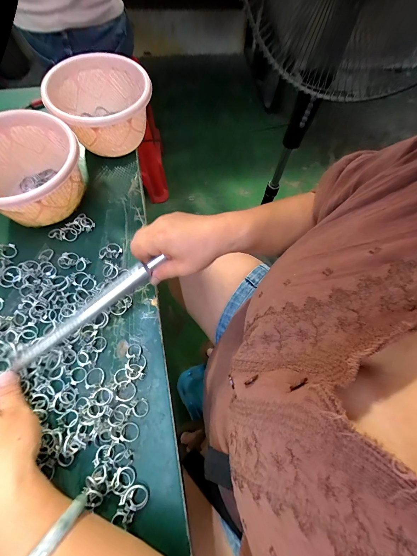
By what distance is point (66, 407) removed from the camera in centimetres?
28.2

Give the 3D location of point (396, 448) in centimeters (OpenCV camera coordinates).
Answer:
(9.4, 8.5, 12.7)

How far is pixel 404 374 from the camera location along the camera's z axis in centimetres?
14.5

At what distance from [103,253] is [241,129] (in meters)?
1.245

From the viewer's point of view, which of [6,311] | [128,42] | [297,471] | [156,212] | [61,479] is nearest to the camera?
[297,471]

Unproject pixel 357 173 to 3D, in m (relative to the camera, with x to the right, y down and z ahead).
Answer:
(0.154, -0.107, 0.261)

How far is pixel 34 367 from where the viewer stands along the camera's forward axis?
29.3cm

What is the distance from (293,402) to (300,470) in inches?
1.37

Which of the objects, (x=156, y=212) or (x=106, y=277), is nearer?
(x=106, y=277)

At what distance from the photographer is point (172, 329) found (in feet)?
3.430

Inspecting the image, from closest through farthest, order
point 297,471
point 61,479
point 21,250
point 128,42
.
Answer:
point 297,471 → point 61,479 → point 21,250 → point 128,42

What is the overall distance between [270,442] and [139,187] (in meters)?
0.377

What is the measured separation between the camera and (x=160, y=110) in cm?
155.4

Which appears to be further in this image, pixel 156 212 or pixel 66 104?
pixel 156 212

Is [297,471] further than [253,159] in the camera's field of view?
No

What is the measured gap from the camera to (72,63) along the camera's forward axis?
373 millimetres

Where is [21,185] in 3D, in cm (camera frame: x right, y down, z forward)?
(-28.3, -14.0, 38.2)

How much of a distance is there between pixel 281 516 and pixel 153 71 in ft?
5.910

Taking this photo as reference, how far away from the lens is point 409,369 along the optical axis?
5.69 inches

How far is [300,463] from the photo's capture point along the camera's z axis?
140mm

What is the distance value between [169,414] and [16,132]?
42.1 centimetres

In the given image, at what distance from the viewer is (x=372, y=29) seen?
25.1 cm

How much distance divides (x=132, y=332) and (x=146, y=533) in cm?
20.0
